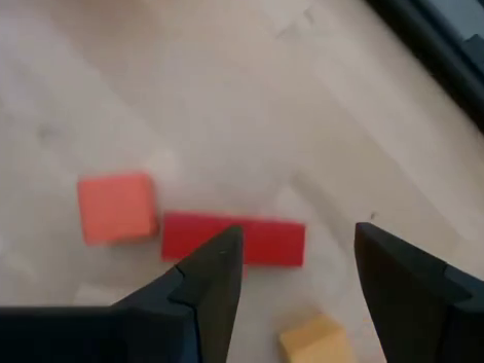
Operator: Of the two upright gridlines in a rule-of-thirds overlay, which one, left or right, is closer to the small orange cube seen at (116,196)?
Robot: Left
Operator: Of left or right, which half of the picture lacks the small orange cube seen at (116,196)?
Robot: Right
Operator: If pixel rows were numbered from the bottom of the photo upward, which of the small orange-yellow cube seen at (315,342) or the small orange cube seen at (116,196) would sit on a higher-numbered row?
Robot: The small orange cube
